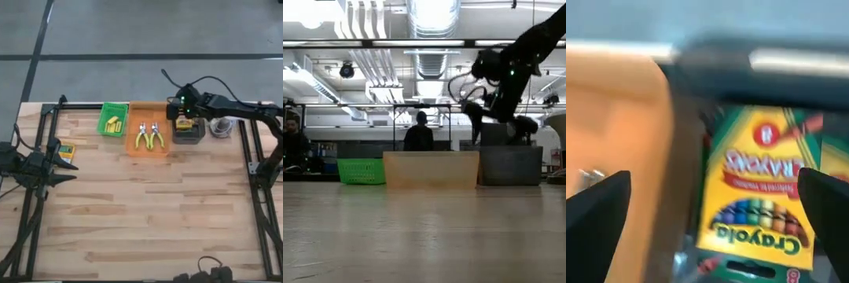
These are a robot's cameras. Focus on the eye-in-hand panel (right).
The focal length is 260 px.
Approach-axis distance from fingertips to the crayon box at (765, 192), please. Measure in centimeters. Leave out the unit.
4.7
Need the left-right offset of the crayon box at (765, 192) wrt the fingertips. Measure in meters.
right: 0.033
